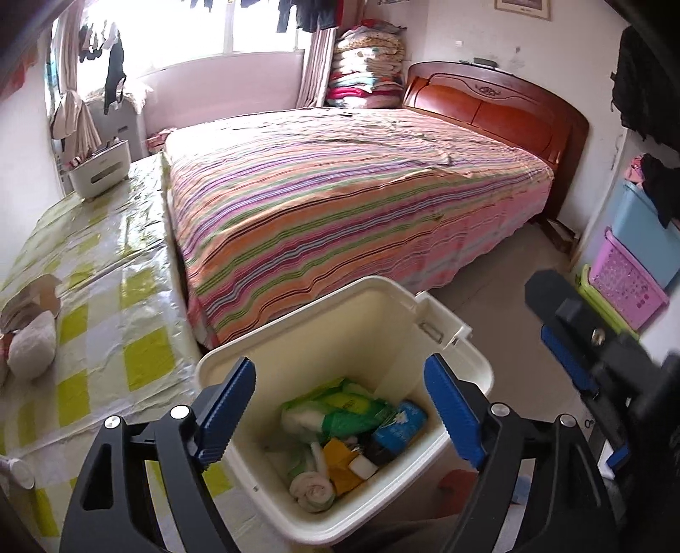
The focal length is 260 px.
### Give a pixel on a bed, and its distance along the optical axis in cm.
x=340, y=191, 42.2 centimeters

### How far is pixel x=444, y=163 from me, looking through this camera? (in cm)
65.4 centimeters

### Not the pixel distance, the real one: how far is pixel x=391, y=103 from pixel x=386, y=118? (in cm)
111.1 centimeters

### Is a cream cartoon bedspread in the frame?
nope

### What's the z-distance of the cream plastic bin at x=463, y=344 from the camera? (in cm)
21.6 centimeters

